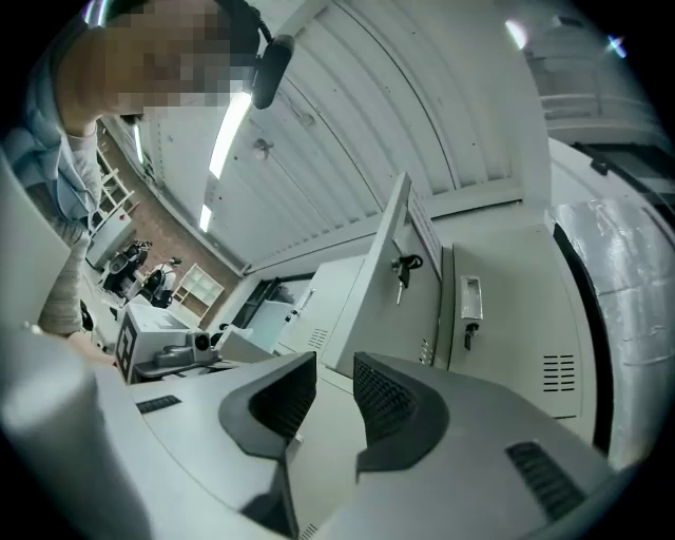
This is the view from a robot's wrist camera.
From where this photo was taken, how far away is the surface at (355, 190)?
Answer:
From the viewpoint of this photo, the surface at (355, 190) is 148 cm away.
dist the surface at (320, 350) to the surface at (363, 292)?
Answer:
Taking depth into account, the surface at (320, 350) and the surface at (363, 292) are 37 cm apart.
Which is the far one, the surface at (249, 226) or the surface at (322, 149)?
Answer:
Between the surface at (249, 226) and the surface at (322, 149), the greater distance from the camera belongs to the surface at (249, 226).
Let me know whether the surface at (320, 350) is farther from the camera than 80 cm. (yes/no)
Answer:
No
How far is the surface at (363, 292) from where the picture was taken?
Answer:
The surface at (363, 292) appears at a camera distance of 15 cm.
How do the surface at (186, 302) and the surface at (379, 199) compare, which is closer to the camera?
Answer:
Comparing the surface at (186, 302) with the surface at (379, 199), the nearer to the camera is the surface at (379, 199).
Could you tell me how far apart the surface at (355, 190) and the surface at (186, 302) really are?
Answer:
Straight-line distance, the surface at (355, 190) to the surface at (186, 302): 468 cm.
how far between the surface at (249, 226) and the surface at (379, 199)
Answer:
distance from the surface at (249, 226) to the surface at (379, 199) is roughly 236 cm
